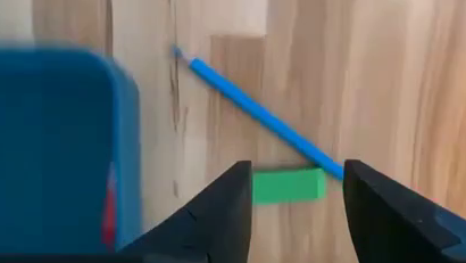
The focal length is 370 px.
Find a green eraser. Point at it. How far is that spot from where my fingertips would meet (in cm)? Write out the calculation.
Where the fingertips would meet: pixel (303, 175), depth ≈ 10.9 cm
Green eraser: pixel (289, 185), depth ≈ 23.1 cm
Ahead = object depth − fingertip depth = 23.1 − 10.9 = 12.2 cm
Right of the fingertips ≈ 0.3 cm
Down from the fingertips ≈ 2.7 cm
Total distance = √(ahead² + right² + down²) = √(12.2² + 0.3² + 2.7²) = 12.5 cm
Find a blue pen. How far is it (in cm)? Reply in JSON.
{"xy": [260, 117], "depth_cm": 22.5}
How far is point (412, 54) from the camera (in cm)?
23.4
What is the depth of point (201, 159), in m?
0.23
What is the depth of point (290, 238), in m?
0.24
